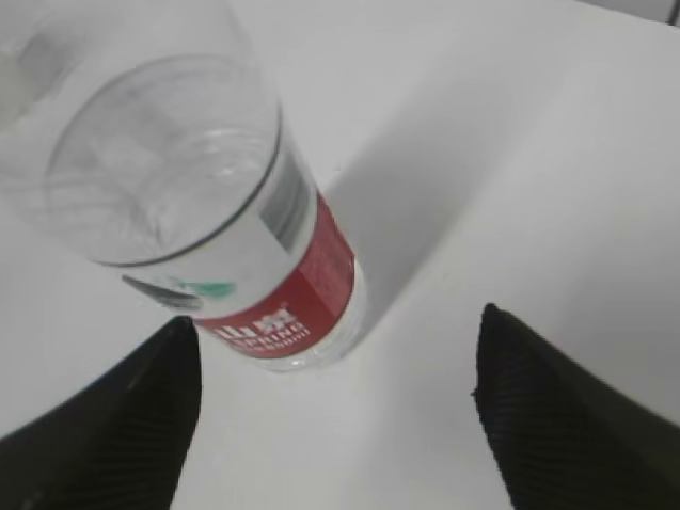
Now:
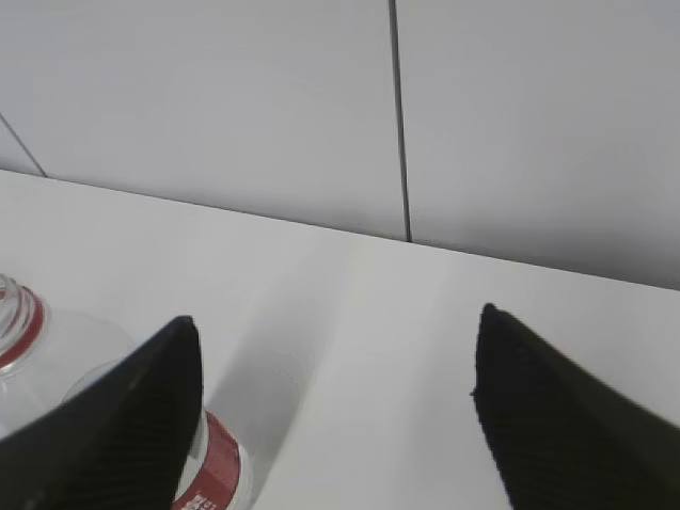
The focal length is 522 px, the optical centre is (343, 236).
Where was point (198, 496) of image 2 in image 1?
[283, 311]
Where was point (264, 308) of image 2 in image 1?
[419, 93]
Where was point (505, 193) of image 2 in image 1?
out of view
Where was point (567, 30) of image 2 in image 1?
out of view
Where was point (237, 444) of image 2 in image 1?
[353, 256]
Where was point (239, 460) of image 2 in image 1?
[353, 279]
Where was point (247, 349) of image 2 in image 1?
[385, 143]
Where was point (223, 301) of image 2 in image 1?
[364, 75]
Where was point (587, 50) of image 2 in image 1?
out of view
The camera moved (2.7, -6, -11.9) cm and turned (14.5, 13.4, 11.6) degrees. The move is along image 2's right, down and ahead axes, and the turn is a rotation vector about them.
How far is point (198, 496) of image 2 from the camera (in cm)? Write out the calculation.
Match in image 1: (283, 311)
Lens distortion: small
Corrected for the turn = (283, 311) rotated by (-14.5, -13.4, -11.6) degrees = (177, 488)
Parallax in x = 177 − 198 = -21 px
Pixels from centre = 177 − 343 = -166 px
Depth = (focal length × move right − pixels from centre × move ahead) / parallax = (522 × 2.7 − (-166) × (-11.9)) / (-21) = (1409.4 − 1975.4) / (-21) = -566 / (-21) = 27.0 cm
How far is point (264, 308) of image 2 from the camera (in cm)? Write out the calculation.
Match in image 1: (419, 93)
Lens distortion: small
Corrected for the turn = (419, 93) rotated by (-14.5, -13.4, -11.6) degrees = (280, 229)
Parallax in y = 229 − 308 = -79 px
Pixels from centre = 229 − 236 = -7 px
Depth = (focal length × move down − pixels from centre × move ahead) / parallax = (522 × (-6) − (-7) × (-11.9)) / (-79) = (-3132 − 83.3) / (-79) = -3215.3 / (-79) = 40.7 cm
